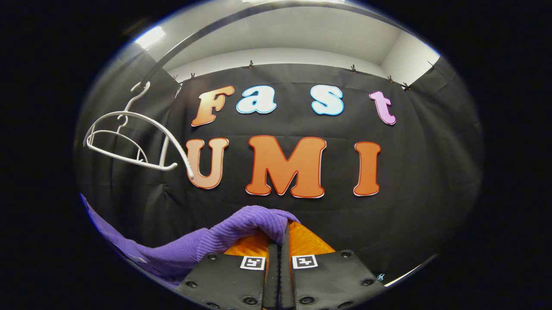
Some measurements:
Give me the depth of the spot at pixel 370,93. [centimeters]
69.8 cm
Nearer to camera: the spot at pixel 192,147, or the spot at pixel 322,209?
The spot at pixel 322,209
Need depth of the spot at pixel 316,156 from the camera. [centimeters]
64.4 cm
What depth would a depth sensor at the camera report for the spot at pixel 220,165 in centimeters?
70.5 cm
